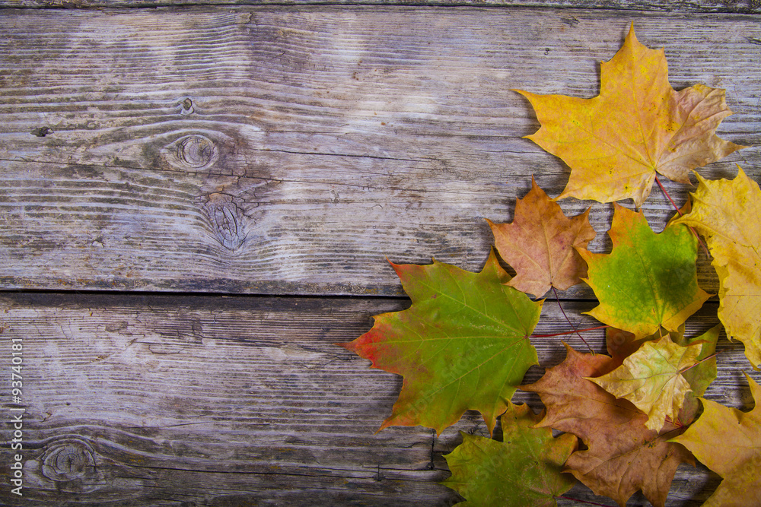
- Compute the depth of the spot at <377, 127> in camera coordinates. I need it in inches. Reply in plain English.
- The spot at <377, 127> appears at a camera distance of 12.3 inches.
- I'm wondering how far the green maple leaf at <453, 343> is from the yellow maple leaf at <632, 127>. I need it in inches. Reply in plain English.
- The direct distance between the yellow maple leaf at <632, 127> and the green maple leaf at <453, 343> works out to 6.5 inches.
- I'd like the distance from the camera to the yellow maple leaf at <632, 127>. I need it in inches. Reply in plain English.
- From where the picture was taken, the yellow maple leaf at <632, 127> is about 11.5 inches away.
- Along the viewing direction, how far away is the spot at <46, 270>? I need it in inches. Reply in plain English.
- The spot at <46, 270> is at a depth of 12.4 inches.
- what is distance of the green maple leaf at <453, 343> to the camera
I need it in inches. Reply in plain English.
- Looking through the camera, the green maple leaf at <453, 343> is about 11.6 inches away.
- Can you tell if the spot at <103, 381> is more than 21 inches away from the camera? True or false?
- False.
- Range to the spot at <318, 71>? I need it in inches. Reply in plain English.
- The spot at <318, 71> lies at roughly 12.3 inches from the camera.
- Tell me how far it is between the spot at <46, 270> and the spot at <103, 381>. I need it in inches. Reply in plain English.
- Measured point to point, the spot at <46, 270> and the spot at <103, 381> are 3.1 inches apart.
